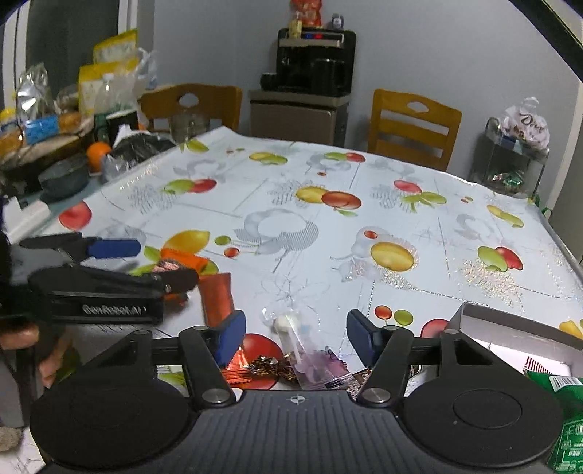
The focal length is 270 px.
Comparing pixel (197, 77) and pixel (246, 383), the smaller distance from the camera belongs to pixel (246, 383).
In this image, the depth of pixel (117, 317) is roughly 4.7 inches.
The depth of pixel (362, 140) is 53.3 inches.
